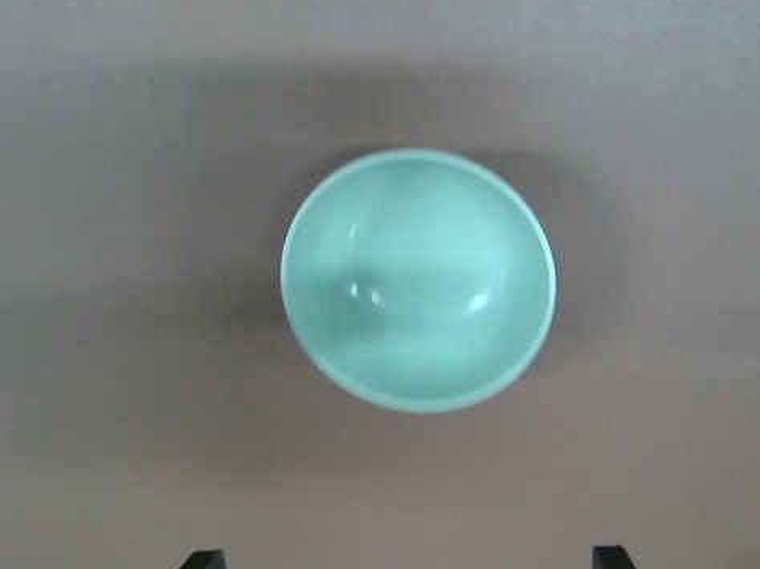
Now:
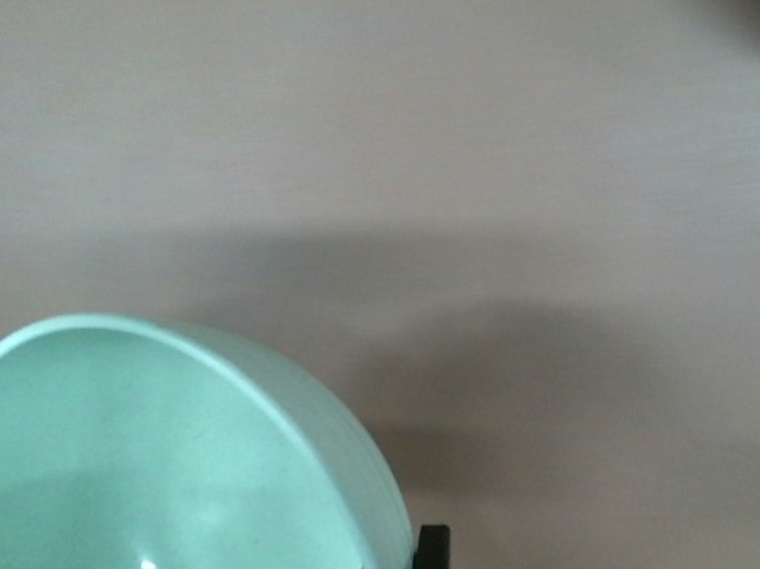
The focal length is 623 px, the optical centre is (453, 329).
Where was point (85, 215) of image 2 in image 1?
out of view
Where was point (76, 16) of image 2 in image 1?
out of view
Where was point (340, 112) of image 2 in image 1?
out of view
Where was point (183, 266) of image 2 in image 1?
out of view
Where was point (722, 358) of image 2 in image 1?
[108, 153]
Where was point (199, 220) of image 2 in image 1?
out of view
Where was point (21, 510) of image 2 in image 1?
out of view
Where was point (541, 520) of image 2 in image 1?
[28, 273]
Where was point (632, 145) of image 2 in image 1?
out of view
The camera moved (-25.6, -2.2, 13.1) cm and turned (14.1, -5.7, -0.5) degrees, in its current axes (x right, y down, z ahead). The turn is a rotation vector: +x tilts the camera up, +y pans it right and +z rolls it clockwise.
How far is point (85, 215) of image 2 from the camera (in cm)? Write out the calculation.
In image 1: out of view, so can't triangulate
Depth: about 26.9 cm
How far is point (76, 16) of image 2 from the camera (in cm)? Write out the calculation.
In image 1: out of view, so can't triangulate
Depth: about 25.3 cm
